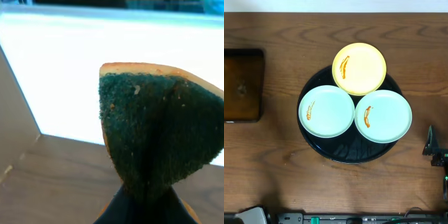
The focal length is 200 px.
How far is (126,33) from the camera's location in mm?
381

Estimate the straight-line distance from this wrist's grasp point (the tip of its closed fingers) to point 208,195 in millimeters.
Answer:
462

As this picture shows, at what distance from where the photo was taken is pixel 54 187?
1.773 feet

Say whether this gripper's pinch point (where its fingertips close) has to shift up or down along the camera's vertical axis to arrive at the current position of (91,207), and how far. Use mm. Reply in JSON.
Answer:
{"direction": "down", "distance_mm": 190}

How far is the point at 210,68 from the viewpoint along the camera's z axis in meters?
0.35

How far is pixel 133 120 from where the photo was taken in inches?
2.64

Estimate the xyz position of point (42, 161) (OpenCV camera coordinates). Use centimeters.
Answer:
(-19.1, 14.0, 60.7)

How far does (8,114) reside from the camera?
1.841 feet

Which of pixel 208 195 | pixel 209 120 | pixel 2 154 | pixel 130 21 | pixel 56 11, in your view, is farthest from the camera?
pixel 2 154

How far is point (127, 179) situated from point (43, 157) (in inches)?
23.29

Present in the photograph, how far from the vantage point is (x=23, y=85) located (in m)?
0.57

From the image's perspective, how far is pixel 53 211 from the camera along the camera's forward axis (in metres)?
0.49

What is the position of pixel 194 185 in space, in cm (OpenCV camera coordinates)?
(21.0, 18.8, 48.7)

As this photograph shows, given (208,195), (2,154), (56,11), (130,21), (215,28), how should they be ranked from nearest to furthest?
1. (215,28)
2. (130,21)
3. (56,11)
4. (208,195)
5. (2,154)

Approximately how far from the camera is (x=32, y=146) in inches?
25.79

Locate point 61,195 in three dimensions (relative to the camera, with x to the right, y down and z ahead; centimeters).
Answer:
(-12.0, 20.4, 51.9)

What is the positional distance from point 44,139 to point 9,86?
0.660ft

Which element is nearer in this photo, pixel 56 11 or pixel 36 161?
pixel 56 11

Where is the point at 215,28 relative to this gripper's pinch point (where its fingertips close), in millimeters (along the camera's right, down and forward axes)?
(162, -177, 228)

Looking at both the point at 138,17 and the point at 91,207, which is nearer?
the point at 138,17

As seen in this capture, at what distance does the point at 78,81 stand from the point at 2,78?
183 mm

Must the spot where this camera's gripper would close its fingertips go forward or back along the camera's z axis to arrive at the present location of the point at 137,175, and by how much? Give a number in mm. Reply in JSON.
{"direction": "back", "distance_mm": 25}

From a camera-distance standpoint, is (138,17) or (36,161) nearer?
(138,17)

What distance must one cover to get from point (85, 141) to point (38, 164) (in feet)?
0.46

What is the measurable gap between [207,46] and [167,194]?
337 millimetres

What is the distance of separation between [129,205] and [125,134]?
0.076 feet

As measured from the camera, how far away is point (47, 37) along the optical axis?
445 millimetres
